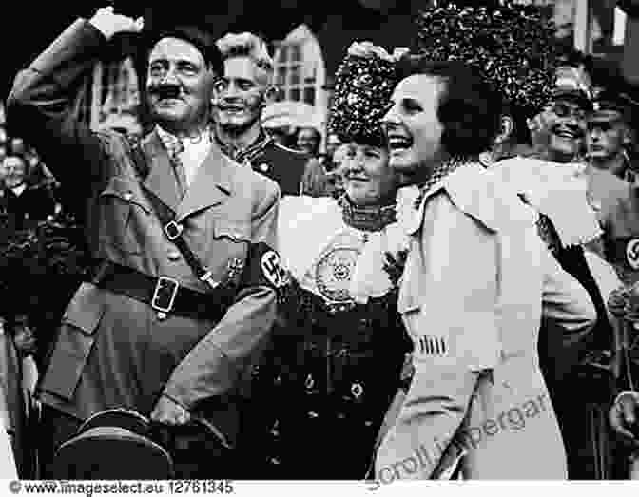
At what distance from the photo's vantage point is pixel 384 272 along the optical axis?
5805mm

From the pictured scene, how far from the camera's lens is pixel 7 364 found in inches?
237

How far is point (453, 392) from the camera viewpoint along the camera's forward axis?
15.8 ft

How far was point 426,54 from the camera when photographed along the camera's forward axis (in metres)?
5.53

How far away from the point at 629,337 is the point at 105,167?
2.12m

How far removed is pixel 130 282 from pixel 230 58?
1.04m

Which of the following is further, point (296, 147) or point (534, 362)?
point (296, 147)

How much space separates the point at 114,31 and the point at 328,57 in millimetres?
905

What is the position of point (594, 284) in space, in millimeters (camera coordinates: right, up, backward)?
(1043, -137, -5633)

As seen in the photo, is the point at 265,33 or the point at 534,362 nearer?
the point at 534,362

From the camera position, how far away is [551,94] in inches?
223

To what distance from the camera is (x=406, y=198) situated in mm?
5816

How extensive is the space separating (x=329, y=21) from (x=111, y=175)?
1.10 metres

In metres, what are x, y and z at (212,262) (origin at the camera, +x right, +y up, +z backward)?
(-0.42, -0.06, -5.79)

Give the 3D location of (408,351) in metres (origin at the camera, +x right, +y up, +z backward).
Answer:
(0.34, -0.39, -5.63)

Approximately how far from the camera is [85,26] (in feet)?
18.4

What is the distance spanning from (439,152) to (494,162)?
274 mm

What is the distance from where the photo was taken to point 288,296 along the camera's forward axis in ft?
19.2

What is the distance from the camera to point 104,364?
575 centimetres

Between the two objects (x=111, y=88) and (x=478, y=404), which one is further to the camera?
(x=111, y=88)

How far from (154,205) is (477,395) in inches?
63.5
